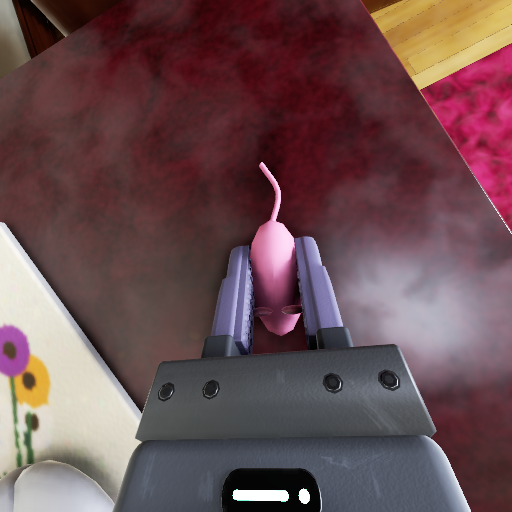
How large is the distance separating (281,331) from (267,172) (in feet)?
0.287

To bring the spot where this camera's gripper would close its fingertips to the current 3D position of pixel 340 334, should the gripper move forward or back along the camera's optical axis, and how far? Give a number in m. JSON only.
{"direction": "back", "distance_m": 0.053}

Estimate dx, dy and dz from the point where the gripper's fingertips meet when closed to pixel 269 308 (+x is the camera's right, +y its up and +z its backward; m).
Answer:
(-0.003, -0.026, 0.019)

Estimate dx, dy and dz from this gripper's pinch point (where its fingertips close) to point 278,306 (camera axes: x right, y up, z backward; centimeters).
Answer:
(0.1, -2.5, 1.9)

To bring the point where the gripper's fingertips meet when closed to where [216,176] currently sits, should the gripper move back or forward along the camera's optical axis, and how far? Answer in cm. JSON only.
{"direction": "forward", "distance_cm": 1.9}

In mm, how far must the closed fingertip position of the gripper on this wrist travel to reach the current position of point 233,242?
27

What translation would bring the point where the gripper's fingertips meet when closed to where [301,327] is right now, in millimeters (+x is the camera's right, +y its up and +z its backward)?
(15, -40, -2)

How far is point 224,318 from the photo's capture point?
3.65 inches

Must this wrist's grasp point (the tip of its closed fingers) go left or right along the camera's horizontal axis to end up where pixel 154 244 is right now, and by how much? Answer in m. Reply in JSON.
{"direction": "left", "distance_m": 0.073}

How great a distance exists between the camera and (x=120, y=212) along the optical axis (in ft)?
0.519

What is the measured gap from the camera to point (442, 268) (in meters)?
0.123

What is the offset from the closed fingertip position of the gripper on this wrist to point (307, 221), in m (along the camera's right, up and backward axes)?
(0.020, 0.018, -0.007)

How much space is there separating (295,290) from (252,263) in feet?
0.080

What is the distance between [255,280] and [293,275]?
0.060ft

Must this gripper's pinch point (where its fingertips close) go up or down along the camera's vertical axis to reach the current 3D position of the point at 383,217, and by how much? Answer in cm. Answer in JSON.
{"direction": "up", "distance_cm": 1.9}

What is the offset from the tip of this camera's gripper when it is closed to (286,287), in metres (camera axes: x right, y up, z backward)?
(0.004, -0.016, 0.019)

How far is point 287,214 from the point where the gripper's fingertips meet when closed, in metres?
0.026

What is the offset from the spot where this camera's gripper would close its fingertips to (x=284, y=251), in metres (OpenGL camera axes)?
(0.004, 0.001, 0.016)

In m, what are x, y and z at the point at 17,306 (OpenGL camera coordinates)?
(-0.153, -0.032, -0.155)

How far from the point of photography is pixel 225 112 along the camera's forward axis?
0.153 m
